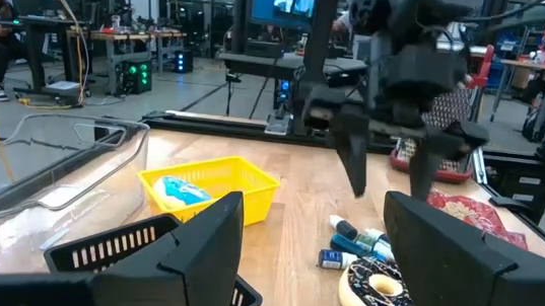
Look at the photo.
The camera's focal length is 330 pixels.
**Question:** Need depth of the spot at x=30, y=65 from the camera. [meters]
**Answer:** The spot at x=30, y=65 sits about 3.645 m away.

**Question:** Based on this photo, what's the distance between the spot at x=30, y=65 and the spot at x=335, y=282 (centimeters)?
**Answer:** The distance is about 441.4 cm.

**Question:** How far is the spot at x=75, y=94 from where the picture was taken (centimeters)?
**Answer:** Looks like 378.5 cm.

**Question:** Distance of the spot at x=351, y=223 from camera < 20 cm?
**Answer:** No

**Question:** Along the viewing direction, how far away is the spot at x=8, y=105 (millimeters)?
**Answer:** I'd estimate 3597 mm.

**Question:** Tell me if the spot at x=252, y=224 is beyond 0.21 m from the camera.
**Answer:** Yes

